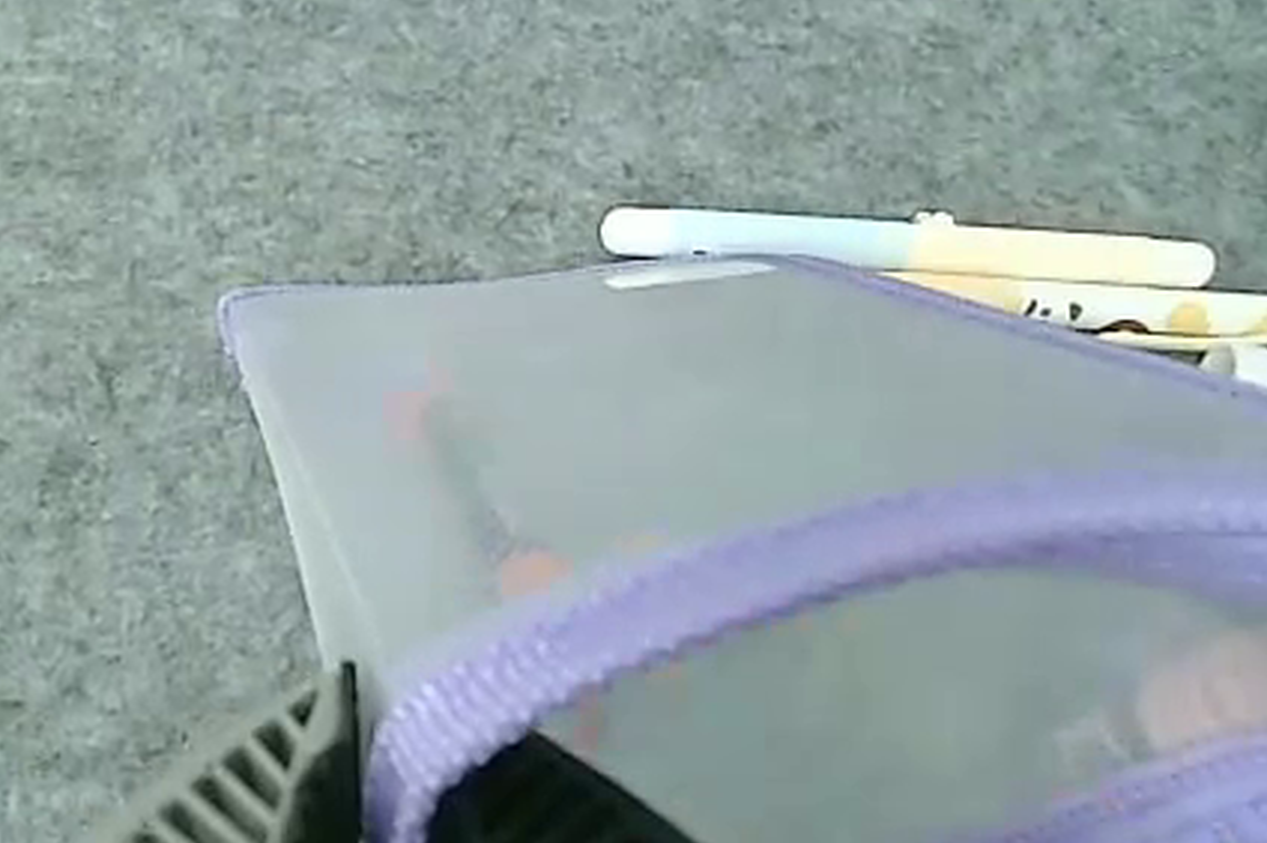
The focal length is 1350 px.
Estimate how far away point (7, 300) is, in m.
0.31
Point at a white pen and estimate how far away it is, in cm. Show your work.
Position in the image: (927, 246)
Edge pixels: (602, 224), (1213, 259)
Span in pixels = √((1213 − 602)² + (259 − 224)²) = 612 px
Physical span ≈ 14.1 cm
Depth = focal length × physical span ÷ span in pixels = 1350 × 14.1 ÷ 612 = 31.1 cm
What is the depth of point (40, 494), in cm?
29.2
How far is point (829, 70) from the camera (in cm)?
33.8
